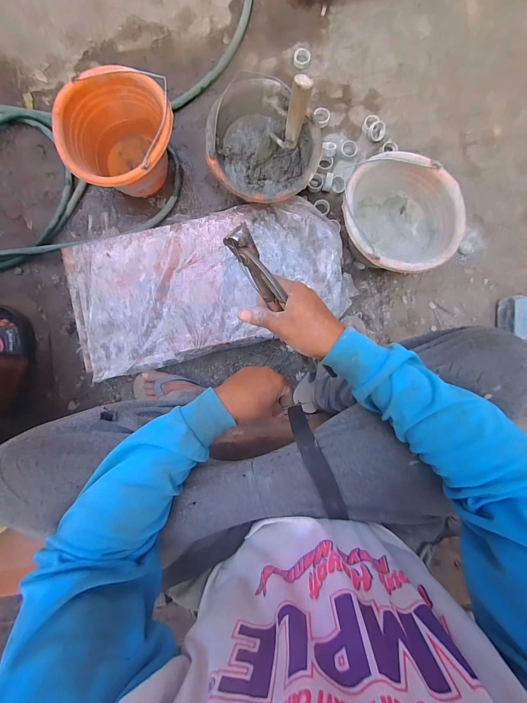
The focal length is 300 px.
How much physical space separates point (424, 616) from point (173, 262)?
2.414ft

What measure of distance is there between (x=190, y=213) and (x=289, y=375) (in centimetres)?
50.6

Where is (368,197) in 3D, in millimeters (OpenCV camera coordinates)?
(252, -372, 718)

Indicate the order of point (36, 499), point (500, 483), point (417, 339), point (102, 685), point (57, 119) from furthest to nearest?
point (57, 119), point (417, 339), point (36, 499), point (500, 483), point (102, 685)

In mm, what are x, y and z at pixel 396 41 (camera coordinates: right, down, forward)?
(351, -818, 785)

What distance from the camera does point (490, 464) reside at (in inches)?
11.19

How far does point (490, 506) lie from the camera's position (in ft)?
0.94

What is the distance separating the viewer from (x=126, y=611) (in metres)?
0.28

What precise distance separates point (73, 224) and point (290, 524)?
876 mm

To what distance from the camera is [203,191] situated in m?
0.80

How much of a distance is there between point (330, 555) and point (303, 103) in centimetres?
69.0

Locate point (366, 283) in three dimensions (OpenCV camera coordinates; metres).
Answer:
(0.274, -0.180, 0.790)

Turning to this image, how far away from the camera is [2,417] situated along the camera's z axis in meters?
0.72

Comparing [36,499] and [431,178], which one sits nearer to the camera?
[36,499]

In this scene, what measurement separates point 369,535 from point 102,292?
0.73 m

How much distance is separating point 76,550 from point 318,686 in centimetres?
24.9

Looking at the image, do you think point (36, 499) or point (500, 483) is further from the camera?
point (36, 499)

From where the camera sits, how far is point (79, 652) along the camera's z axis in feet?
0.77

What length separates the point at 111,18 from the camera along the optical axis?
787 millimetres

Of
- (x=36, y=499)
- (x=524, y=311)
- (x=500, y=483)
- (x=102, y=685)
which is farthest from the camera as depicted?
(x=524, y=311)

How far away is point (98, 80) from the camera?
0.64 m

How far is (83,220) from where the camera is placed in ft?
2.60

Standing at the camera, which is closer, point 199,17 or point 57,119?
point 57,119
